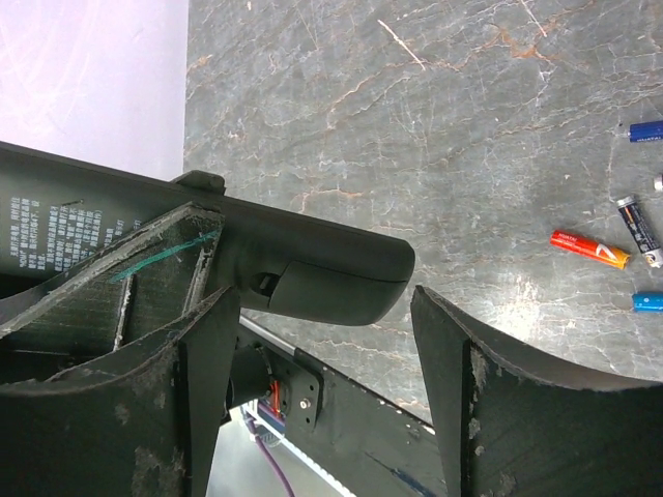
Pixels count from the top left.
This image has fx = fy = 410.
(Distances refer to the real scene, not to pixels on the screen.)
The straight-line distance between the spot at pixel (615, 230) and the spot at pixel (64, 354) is 29.0 cm.
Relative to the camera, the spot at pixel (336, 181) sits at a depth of 39.6 cm.
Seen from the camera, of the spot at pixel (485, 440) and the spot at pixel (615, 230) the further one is the spot at pixel (615, 230).
